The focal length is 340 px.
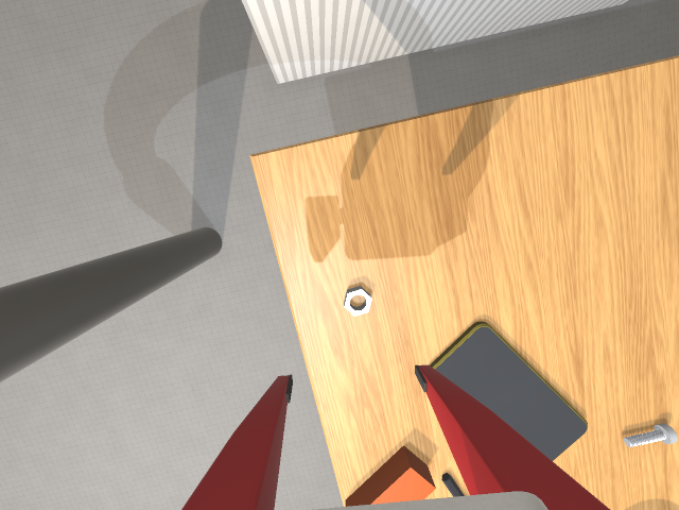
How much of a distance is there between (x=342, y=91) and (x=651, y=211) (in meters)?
0.830

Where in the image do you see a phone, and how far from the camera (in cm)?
[510, 389], 28.2 cm

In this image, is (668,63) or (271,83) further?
(271,83)

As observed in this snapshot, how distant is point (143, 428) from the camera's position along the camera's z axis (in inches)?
43.44

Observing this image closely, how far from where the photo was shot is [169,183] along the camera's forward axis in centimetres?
97.0

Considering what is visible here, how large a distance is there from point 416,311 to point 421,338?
2.3 centimetres

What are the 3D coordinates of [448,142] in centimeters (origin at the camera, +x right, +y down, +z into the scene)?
(8.0, -8.2, 25.2)

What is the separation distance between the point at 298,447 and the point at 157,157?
1000mm

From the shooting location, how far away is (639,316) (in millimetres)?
284

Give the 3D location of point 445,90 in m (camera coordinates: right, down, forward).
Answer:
(0.295, -0.457, 0.958)

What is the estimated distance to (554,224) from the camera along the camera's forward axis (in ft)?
0.875

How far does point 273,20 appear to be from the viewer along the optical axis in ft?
1.985

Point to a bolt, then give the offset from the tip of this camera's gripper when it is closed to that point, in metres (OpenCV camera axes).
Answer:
(657, 434), offset (0.266, 0.098, 0.136)

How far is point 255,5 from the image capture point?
54.8cm

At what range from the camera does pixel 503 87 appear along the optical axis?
96.3 centimetres

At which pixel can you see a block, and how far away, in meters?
(395, 481), 0.275 meters

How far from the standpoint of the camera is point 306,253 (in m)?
0.262

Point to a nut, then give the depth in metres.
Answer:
(361, 308), 0.265 metres

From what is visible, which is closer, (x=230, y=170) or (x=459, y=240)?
(x=459, y=240)

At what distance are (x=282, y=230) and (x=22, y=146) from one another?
43.25 inches
